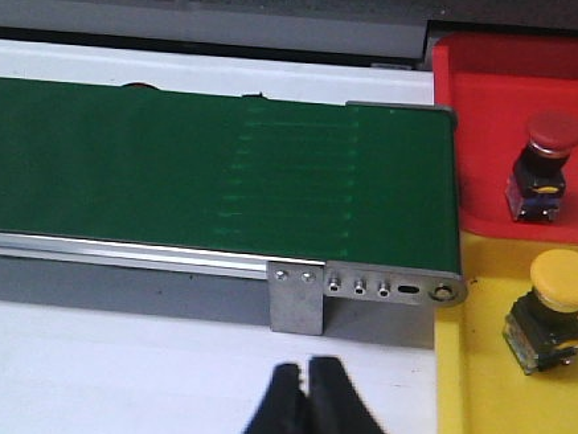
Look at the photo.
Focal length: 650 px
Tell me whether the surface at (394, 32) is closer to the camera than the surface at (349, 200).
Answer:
nope
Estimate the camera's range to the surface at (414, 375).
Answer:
39.3 centimeters
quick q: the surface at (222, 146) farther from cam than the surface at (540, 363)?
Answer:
yep
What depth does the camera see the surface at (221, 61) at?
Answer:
63.4 centimeters
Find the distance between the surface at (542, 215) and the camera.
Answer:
46.7 centimeters
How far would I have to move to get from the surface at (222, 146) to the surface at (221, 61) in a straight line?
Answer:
22.2 centimeters
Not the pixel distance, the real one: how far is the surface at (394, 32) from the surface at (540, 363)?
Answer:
34.1 centimeters
